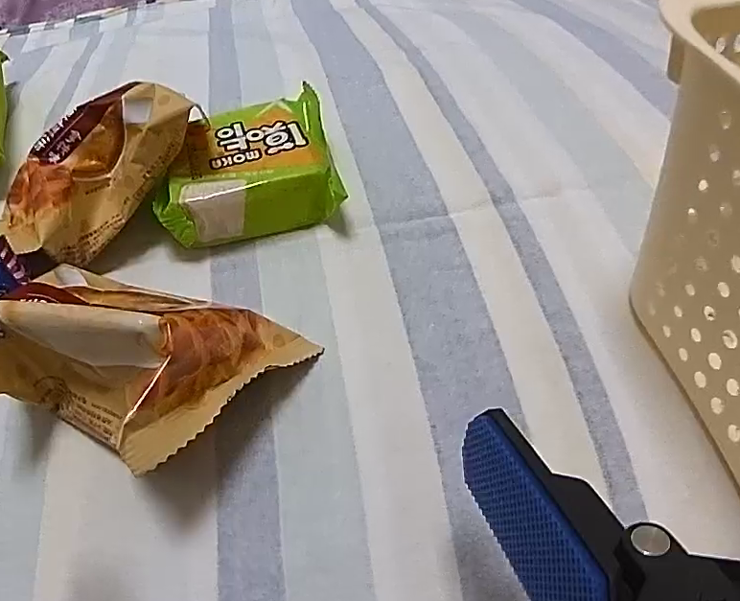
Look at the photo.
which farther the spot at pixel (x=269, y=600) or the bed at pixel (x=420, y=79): the bed at pixel (x=420, y=79)
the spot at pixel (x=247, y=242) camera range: 0.223 m
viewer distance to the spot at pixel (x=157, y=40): 0.364 m
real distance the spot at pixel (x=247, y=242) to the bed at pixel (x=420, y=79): 0.143 m
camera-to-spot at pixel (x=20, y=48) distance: 0.509 m
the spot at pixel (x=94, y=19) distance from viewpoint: 0.536 m
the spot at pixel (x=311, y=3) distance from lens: 0.395 m
